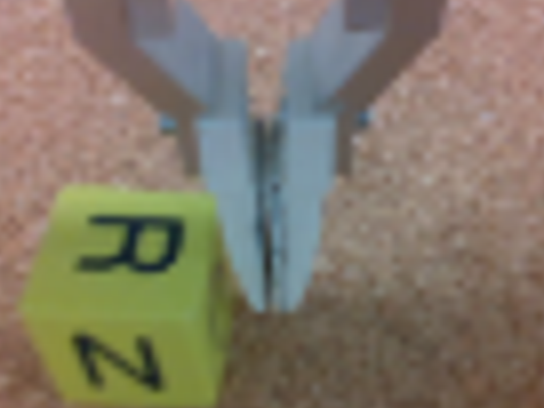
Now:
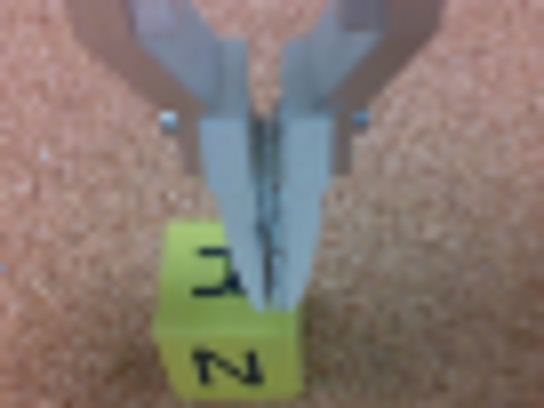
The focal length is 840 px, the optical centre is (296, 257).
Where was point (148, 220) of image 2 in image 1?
out of view
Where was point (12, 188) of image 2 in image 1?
out of view
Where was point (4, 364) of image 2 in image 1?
out of view
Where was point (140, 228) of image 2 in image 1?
out of view
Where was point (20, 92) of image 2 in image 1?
out of view
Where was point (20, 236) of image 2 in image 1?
out of view
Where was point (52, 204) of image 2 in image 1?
out of view
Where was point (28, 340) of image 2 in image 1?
out of view
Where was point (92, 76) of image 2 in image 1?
out of view
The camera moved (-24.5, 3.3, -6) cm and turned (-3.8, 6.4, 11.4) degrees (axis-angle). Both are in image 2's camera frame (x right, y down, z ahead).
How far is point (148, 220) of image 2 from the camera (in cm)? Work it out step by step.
Same point in image 1: out of view, so can't triangulate
Depth ≈ 26.6 cm
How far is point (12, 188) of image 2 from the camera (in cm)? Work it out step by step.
Same point in image 1: out of view, so can't triangulate
Depth ≈ 27.8 cm
